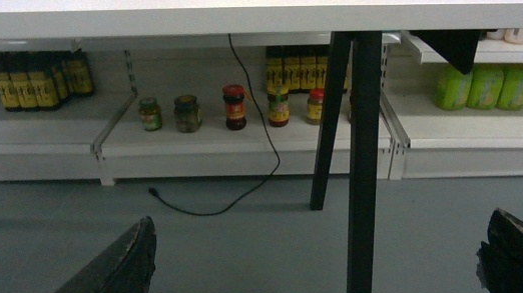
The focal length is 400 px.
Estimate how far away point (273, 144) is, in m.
1.232
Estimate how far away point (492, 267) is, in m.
0.093
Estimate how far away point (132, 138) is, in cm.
125.4
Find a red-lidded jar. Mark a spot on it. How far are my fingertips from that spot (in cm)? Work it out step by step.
Where the fingertips would meet: pixel (318, 223), depth: about 10.1 cm
Red-lidded jar: pixel (232, 92), depth: about 123.0 cm
Ahead = object depth - fingertip depth = 123.0 - 10.1 = 112.9 cm
Right of the fingertips: about -16.2 cm
Down from the fingertips: about -14.9 cm
Distance = sqrt(ahead^2 + right^2 + down^2) = sqrt(112.9^2 + (-16.2)^2 + (-14.9)^2) = 115.0 cm
